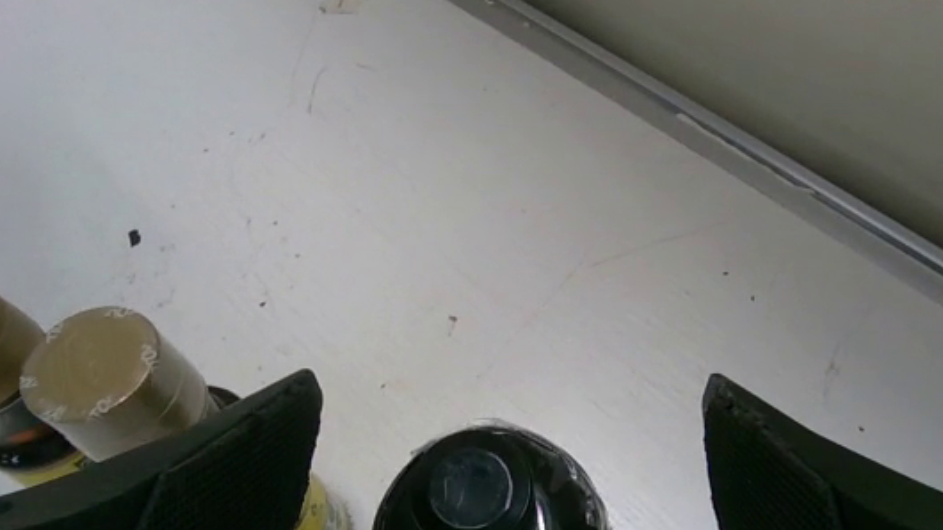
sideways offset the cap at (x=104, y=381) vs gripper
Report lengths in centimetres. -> Left by 8.3 cm.
